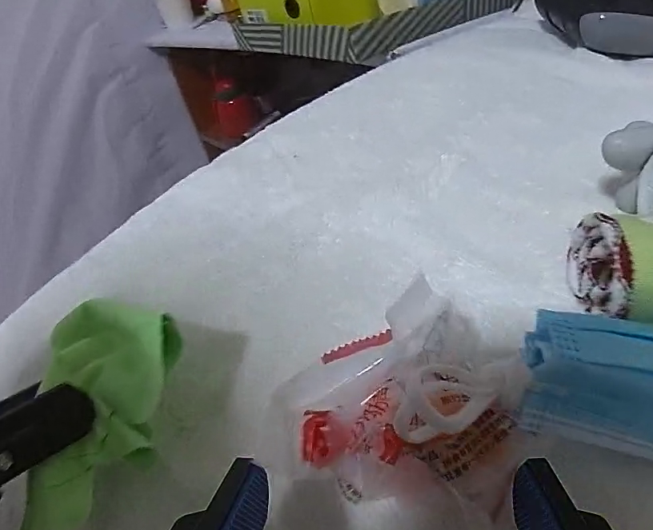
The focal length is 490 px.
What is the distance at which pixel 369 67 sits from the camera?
429 mm

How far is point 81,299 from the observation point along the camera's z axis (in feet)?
0.794

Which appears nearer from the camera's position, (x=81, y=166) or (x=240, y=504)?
(x=240, y=504)

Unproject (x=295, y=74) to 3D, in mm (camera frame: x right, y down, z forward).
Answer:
(-76, -424, 1040)

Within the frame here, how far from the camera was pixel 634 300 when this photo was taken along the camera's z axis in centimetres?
11.1

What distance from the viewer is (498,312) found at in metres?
0.166

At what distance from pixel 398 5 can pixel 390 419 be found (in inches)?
17.40

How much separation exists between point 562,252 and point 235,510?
0.154 metres

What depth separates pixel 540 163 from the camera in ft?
0.741

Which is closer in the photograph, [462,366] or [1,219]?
[462,366]

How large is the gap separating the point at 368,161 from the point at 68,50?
2.841 ft

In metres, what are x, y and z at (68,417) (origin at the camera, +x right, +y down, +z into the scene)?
(-0.083, 0.044, 0.136)

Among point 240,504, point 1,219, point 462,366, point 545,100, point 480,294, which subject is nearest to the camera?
point 240,504

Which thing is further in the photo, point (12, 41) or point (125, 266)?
point (12, 41)

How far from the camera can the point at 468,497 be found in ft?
0.379

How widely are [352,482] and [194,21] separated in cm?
92.1

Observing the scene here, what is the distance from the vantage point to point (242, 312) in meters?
0.199

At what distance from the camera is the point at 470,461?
0.114 metres

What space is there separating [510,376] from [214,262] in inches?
6.14

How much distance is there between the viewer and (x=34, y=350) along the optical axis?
0.225m

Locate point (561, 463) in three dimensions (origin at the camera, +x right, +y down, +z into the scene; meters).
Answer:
(0.067, 0.055, 0.121)

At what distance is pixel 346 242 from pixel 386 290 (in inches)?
1.43

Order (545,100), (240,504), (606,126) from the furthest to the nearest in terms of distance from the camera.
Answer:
(545,100) > (606,126) > (240,504)
